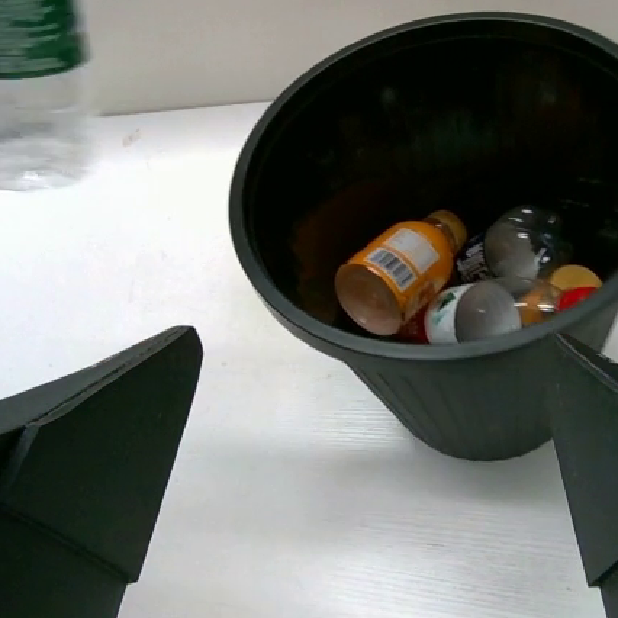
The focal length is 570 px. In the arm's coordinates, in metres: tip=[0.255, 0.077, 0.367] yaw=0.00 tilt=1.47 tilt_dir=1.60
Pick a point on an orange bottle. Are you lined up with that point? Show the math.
Orange bottle: pixel (393, 273)
Where the gripper would land if lowered straight down: (487, 550)
Gap right in the picture ≈ -0.038 m
Gap up in the picture ≈ 0.158 m
Picture right, in the arm's axes = (cos(yaw), sin(yaw)) = (cos(0.00), sin(0.00)) = (1.000, 0.000)
Picture up, in the arm's axes = (-sin(yaw), cos(yaw)) = (0.000, 1.000)
Move = gap right * picture right + gap up * picture up = -0.038 * (1.000, 0.000) + 0.158 * (0.000, 1.000) = (-0.038, 0.158) m
Goal = tip + move = (0.255, 0.077) + (-0.038, 0.158) = (0.217, 0.235) m
Length of the move = sqrt((-0.038)^2 + 0.158^2) = 0.163 m
Lined up (within 0.02 m)? 0.163 >= 0.02, so no
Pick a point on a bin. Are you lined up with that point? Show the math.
Bin: pixel (264, 270)
Where the gripper would land if lowered straight down: (487, 550)
Gap right in the picture ≈ -0.082 m
Gap up in the picture ≈ 0.096 m
Picture right, in the arm's axes = (cos(yaw), sin(yaw)) = (cos(0.00), sin(0.00)) = (1.000, 0.000)
Picture up, in the arm's axes = (-sin(yaw), cos(yaw)) = (0.000, 1.000)
Move = gap right * picture right + gap up * picture up = -0.082 * (1.000, 0.000) + 0.096 * (0.000, 1.000) = (-0.082, 0.096) m
Goal = tip + move = (0.255, 0.077) + (-0.082, 0.096) = (0.173, 0.173) m
Length of the move = sqrt((-0.082)^2 + 0.096^2) = 0.126 m
Lined up (within 0.02 m)? 0.126 >= 0.02, so no
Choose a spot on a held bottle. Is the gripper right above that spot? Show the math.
Held bottle: pixel (9, 58)
Where the gripper would land if lowered straight down: (487, 550)
Gap right in the picture ≈ -0.150 m
Gap up in the picture ≈ 0.134 m
Picture right, in the arm's axes = (cos(yaw), sin(yaw)) = (cos(0.00), sin(0.00)) = (1.000, 0.000)
Picture up, in the arm's axes = (-sin(yaw), cos(yaw)) = (0.000, 1.000)
Move = gap right * picture right + gap up * picture up = -0.150 * (1.000, 0.000) + 0.134 * (0.000, 1.000) = (-0.150, 0.134) m
Goal = tip + move = (0.255, 0.077) + (-0.150, 0.134) = (0.105, 0.211) m
Length of the move = sqrt((-0.150)^2 + 0.134^2) = 0.201 m
Lined up (within 0.02 m)? 0.201 >= 0.02, so no
